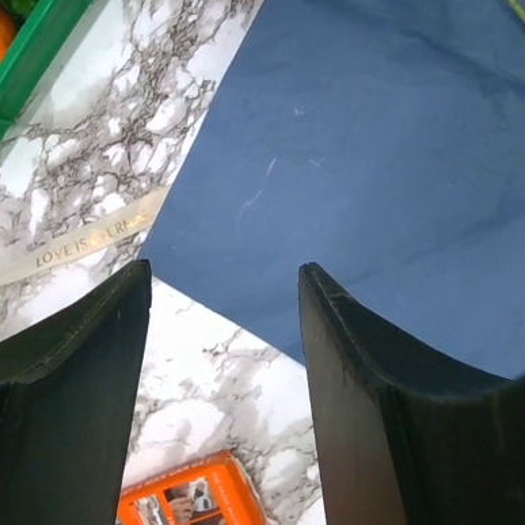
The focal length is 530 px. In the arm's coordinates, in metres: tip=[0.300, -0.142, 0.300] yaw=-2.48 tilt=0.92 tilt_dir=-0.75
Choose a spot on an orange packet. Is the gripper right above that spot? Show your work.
Orange packet: at (206, 491)
Where the gripper would land: (310, 239)
Error right in the picture: about -0.082 m
Error up in the picture: about -0.201 m
Picture right, in the arm's axes = (cos(yaw), sin(yaw)) = (cos(-2.48), sin(-2.48)) = (-0.789, -0.614)
Picture up, in the arm's axes = (-sin(yaw), cos(yaw)) = (0.614, -0.789)
Move = error right * picture right + error up * picture up = -0.082 * (-0.789, -0.614) + (-0.201) * (0.614, -0.789) = (-0.059, 0.209) m
Target = tip + move = (0.300, -0.142) + (-0.059, 0.209) = (0.241, 0.067) m
Distance to move = sqrt((-0.059)^2 + 0.209^2) = 0.217 m
Lined up (within 0.02 m)? 0.217 >= 0.02, so no
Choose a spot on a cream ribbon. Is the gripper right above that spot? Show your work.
Cream ribbon: at (137, 216)
Where the gripper would land: (310, 239)
Error right in the picture: about -0.147 m
Error up in the picture: about 0.019 m
Picture right, in the arm's axes = (cos(yaw), sin(yaw)) = (cos(-2.48), sin(-2.48)) = (-0.789, -0.614)
Picture up, in the arm's axes = (-sin(yaw), cos(yaw)) = (0.614, -0.789)
Move = error right * picture right + error up * picture up = -0.147 * (-0.789, -0.614) + 0.019 * (0.614, -0.789) = (0.128, 0.075) m
Target = tip + move = (0.300, -0.142) + (0.128, 0.075) = (0.428, -0.067) m
Distance to move = sqrt(0.128^2 + 0.075^2) = 0.148 m
Lined up (within 0.02 m)? 0.148 >= 0.02, so no
